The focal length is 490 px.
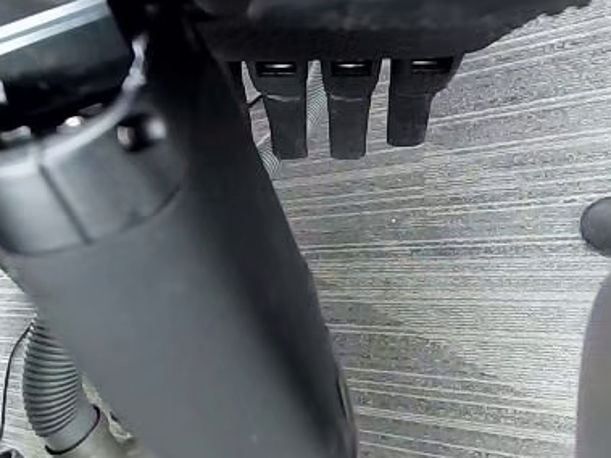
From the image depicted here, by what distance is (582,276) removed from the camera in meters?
0.554

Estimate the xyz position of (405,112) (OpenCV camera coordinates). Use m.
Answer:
(0.030, -0.035, 0.143)

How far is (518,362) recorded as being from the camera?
595 mm

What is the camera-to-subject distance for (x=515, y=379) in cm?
59.9

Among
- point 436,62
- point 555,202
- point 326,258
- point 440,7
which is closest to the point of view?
point 440,7

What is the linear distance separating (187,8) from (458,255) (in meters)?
0.602

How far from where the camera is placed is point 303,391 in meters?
0.077

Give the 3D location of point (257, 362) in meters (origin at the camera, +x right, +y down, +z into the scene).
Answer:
(-0.007, 0.018, 0.069)

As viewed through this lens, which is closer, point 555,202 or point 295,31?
point 295,31

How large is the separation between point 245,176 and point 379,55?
0.046 m

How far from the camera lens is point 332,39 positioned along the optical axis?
0.277ft

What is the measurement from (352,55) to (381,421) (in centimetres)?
66.7

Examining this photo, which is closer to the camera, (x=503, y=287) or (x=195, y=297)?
(x=195, y=297)

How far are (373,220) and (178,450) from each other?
61.6 cm

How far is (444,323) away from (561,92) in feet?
1.034

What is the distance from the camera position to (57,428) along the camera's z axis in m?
0.403

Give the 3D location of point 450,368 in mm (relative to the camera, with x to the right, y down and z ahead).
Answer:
(186, 179, 635)

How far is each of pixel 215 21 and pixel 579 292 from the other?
0.594 m

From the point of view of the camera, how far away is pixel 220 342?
2.58 inches

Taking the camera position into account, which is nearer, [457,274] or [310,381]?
[310,381]

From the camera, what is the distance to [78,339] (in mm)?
63

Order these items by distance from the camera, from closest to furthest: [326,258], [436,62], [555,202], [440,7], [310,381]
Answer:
[440,7]
[310,381]
[436,62]
[555,202]
[326,258]

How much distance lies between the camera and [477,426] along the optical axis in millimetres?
623
